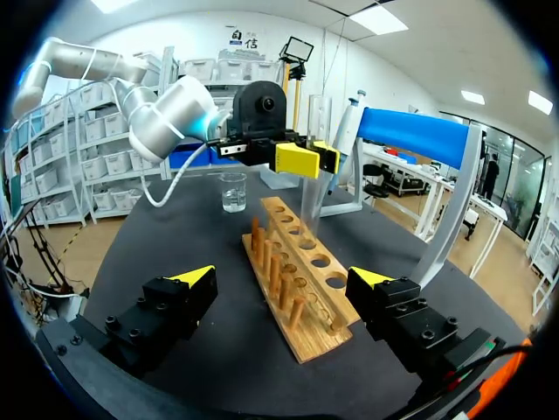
Does point (153, 268) fall at a range of less than 20 inches from the camera? Return JSON. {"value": true}
Need depth of point (255, 199) from the camera. Answer in inches. Return JSON. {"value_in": 20.2}
How far is point (366, 66) from where the picture was taken (inches)? Return JSON. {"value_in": 91.3}
For this photo, is point (195, 202) or point (307, 259) closer to the camera? Return JSON. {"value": "point (307, 259)"}
Say the depth of point (327, 346). Answer in inches. Return JSON. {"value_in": 5.9}
Say the depth of point (306, 108). Answer in inches. Return JSON. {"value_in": 91.5}
Could you work out the distance between point (153, 268) and point (307, 259) (inches)? Return JSON. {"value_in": 10.0}
